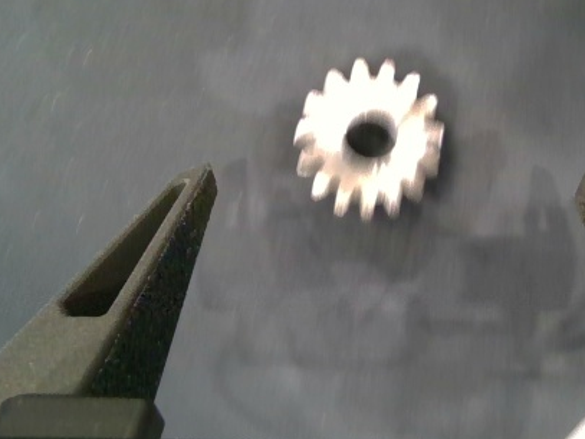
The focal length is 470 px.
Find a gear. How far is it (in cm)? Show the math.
Pixel: (355, 153)
Edges: (296, 128), (439, 149)
Size in the image = √((439 - 296)² + (149 - 128)²) = 145 px
Real size ≈ 4.3 cm
Distance = focal length · real size / size in the image = 470 · 4.3 / 145 = 13.9 cm
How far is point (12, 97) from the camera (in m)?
0.15
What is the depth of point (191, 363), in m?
0.17
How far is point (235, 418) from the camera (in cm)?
17.2
